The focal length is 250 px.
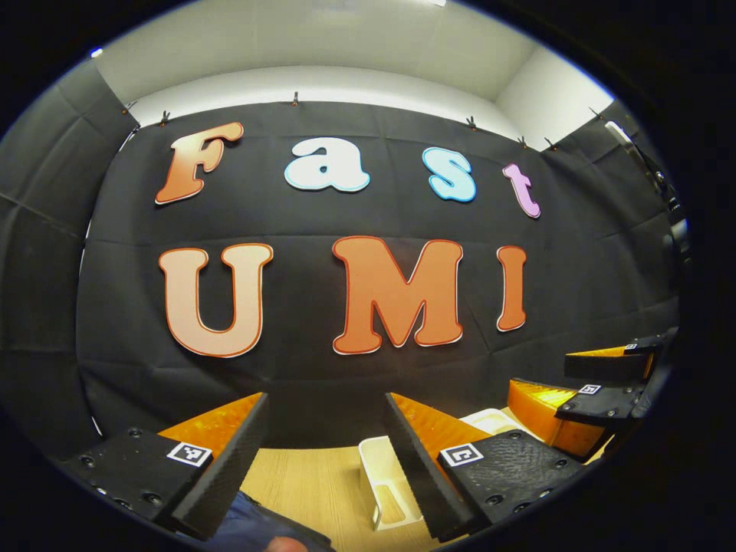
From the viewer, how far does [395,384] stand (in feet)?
1.852

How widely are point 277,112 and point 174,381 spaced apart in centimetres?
99.5

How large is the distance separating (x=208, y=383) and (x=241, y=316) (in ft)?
0.756

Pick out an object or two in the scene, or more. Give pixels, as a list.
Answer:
- bookshelf (386, 479)
- schoolbag (259, 530)

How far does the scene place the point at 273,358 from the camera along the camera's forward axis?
50.0 centimetres

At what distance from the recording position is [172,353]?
0.433 meters

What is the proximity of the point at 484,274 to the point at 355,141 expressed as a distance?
59.2cm

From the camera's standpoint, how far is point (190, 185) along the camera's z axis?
508 mm

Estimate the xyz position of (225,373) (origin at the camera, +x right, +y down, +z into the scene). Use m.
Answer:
(-0.333, 0.272, 0.468)

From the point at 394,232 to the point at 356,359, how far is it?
36.5 cm

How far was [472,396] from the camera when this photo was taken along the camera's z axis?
615 mm

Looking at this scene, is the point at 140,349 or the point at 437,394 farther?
the point at 437,394

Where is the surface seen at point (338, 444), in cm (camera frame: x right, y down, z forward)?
(-5.4, 52.3, 51.6)

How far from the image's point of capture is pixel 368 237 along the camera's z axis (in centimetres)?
59.1

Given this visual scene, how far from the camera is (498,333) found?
2.160 feet

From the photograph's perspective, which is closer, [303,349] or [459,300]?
[303,349]

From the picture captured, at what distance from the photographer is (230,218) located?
52.3 centimetres
